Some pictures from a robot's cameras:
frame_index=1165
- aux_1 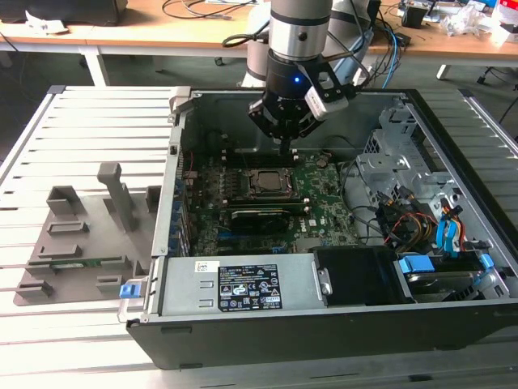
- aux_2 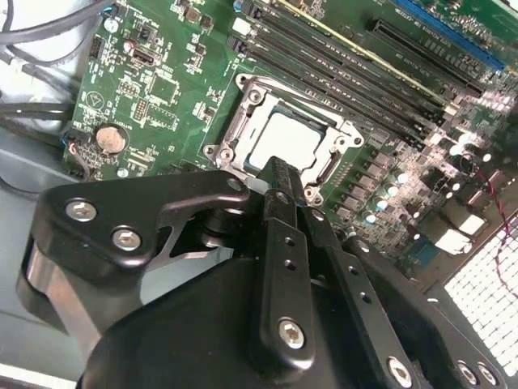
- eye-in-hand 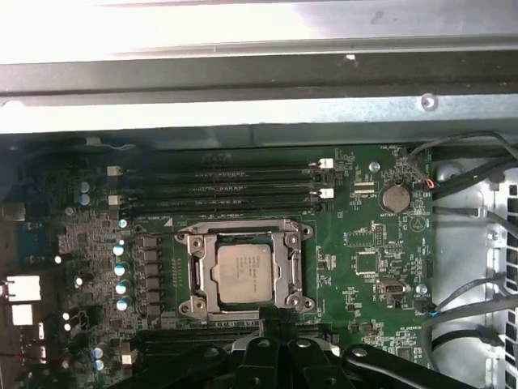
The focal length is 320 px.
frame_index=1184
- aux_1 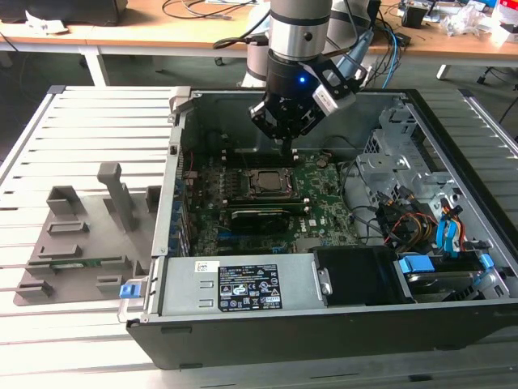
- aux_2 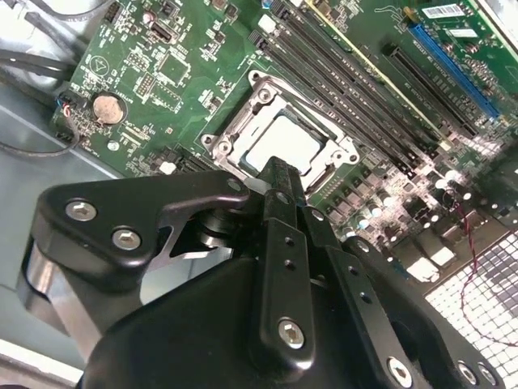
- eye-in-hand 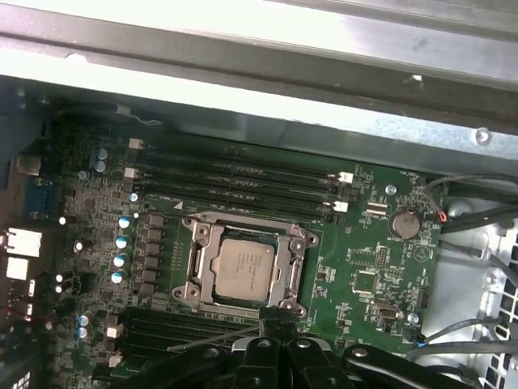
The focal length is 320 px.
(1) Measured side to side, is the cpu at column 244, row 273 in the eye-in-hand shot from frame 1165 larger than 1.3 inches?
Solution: yep
